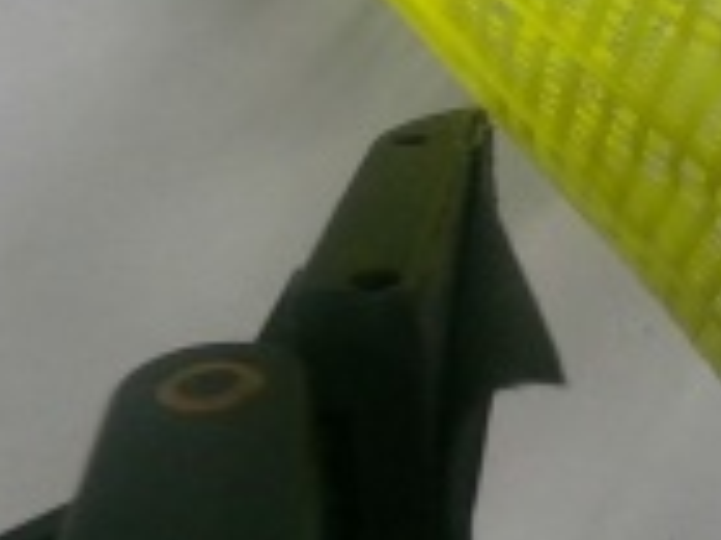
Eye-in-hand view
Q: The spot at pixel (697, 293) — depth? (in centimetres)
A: It's 8.5 centimetres away.
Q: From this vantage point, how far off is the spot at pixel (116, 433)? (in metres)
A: The spot at pixel (116, 433) sits about 0.076 metres away.
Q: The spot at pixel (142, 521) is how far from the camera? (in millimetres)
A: I'd say 67 millimetres.
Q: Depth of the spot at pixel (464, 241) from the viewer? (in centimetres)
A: I'd estimate 9.5 centimetres.
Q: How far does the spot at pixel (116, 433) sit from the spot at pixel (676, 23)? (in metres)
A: Approximately 0.047 metres.
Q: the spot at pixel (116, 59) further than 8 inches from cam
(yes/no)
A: no
